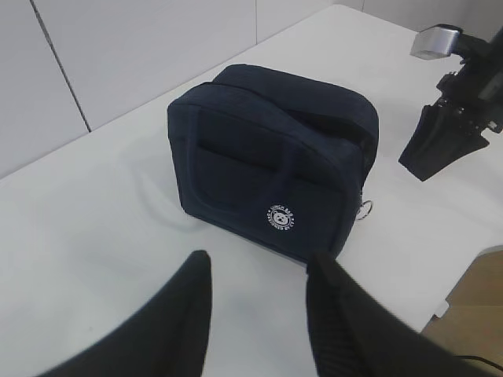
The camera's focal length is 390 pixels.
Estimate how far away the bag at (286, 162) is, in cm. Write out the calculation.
Actual span ≈ 21.5 cm
Edges: (168, 125), (362, 187)
Apparent span = √((362 − 168)² + (187 − 125)²) = 204 px
Depth = focal length × actual span / apparent span = 390 × 21.5 / 204 = 41.1 cm
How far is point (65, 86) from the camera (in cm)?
58.1
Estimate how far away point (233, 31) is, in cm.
76.3
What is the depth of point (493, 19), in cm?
110.9
